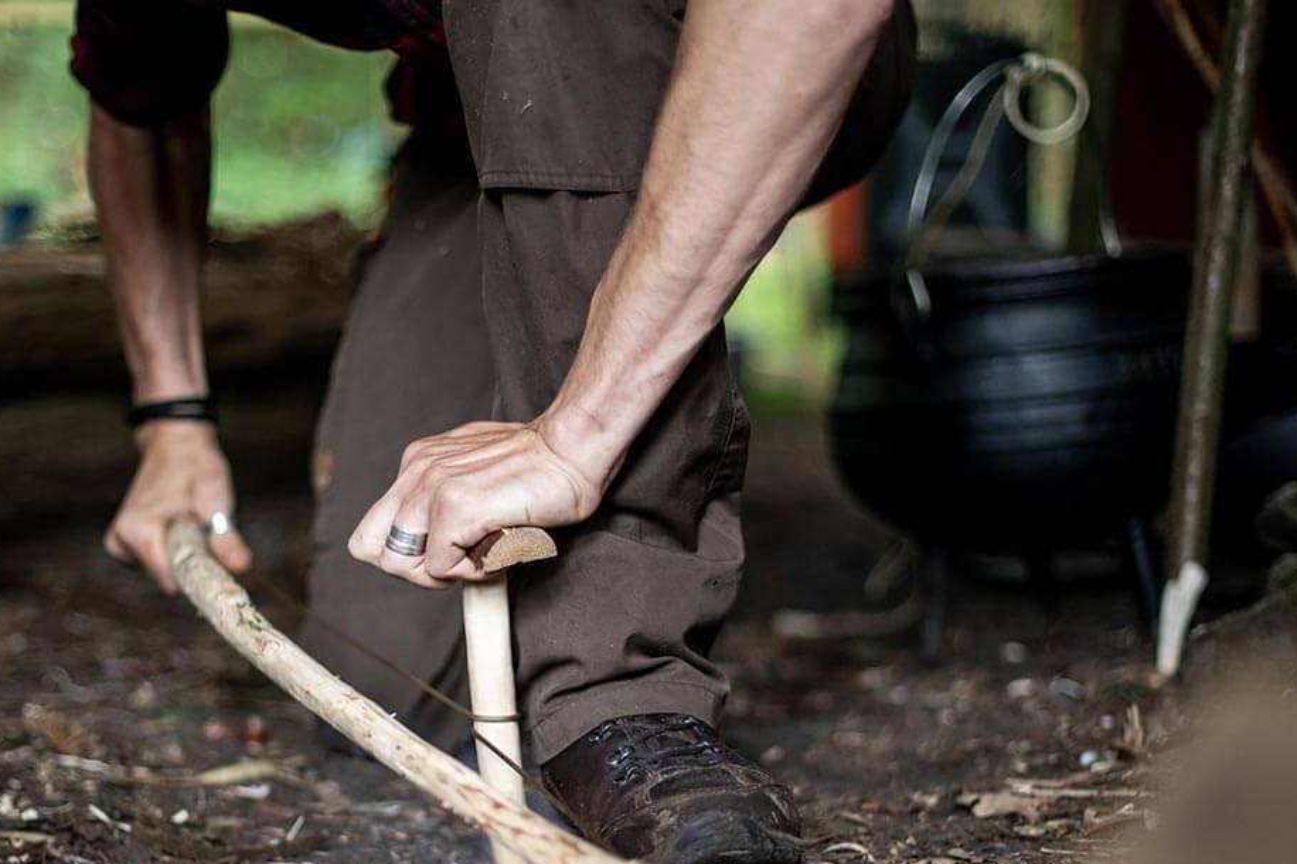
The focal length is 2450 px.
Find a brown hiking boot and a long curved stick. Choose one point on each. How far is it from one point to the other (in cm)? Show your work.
Brown hiking boot: at (677, 799), depth ≈ 205.6 cm
Long curved stick: at (407, 745), depth ≈ 197.2 cm
Gap across the image ≈ 22.6 cm
Depth gap = 205.6 - 197.2 = 8.4 cm
Distance = √(gap across the image² + depth gap²) = √(22.6² + 8.4²) = 24.1 cm
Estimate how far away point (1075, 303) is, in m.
2.866
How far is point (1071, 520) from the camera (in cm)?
293.9
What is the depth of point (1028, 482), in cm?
291.2
